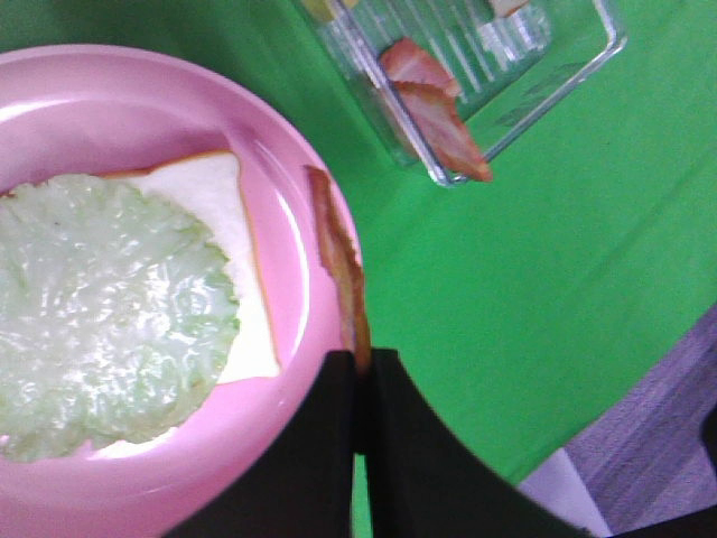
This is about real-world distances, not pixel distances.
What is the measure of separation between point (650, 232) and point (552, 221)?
90 millimetres

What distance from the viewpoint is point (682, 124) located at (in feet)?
1.284

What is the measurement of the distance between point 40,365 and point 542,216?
0.281 meters

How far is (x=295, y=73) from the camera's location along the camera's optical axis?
274 mm

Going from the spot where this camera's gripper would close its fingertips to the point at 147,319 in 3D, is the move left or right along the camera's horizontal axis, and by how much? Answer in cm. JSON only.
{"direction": "left", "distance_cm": 8.7}

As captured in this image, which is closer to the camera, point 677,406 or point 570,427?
point 570,427

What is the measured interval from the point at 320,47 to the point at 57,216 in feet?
0.479

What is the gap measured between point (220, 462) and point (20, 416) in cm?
8.9

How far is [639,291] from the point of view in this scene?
39.4cm

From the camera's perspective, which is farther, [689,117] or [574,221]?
[689,117]

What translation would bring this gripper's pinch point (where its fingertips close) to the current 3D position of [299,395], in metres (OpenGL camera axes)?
(-0.028, -0.043, -0.155)

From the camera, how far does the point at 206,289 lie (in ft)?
0.784

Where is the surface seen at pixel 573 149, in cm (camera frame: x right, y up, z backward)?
(13.7, 6.0, -35.2)

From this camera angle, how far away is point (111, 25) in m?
0.239

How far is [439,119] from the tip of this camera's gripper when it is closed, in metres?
0.130

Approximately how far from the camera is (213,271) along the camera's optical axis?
237 mm

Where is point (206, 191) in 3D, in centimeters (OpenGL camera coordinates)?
(-6.5, 2.3, -24.0)

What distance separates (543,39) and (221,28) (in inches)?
7.55

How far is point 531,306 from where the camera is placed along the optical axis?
35.3 cm

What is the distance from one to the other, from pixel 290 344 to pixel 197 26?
0.157 m

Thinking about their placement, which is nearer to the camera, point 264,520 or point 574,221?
point 264,520

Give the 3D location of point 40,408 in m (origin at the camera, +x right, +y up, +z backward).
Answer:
(-0.125, -0.065, -0.222)

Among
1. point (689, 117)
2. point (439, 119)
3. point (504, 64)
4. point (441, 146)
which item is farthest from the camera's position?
point (689, 117)

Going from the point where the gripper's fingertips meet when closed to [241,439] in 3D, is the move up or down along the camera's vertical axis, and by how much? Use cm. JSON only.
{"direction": "down", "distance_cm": 6.3}

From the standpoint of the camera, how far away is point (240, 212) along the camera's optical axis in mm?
247

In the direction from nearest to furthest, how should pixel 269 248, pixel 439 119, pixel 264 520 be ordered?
pixel 264 520 < pixel 439 119 < pixel 269 248

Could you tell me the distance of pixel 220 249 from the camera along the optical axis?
242mm
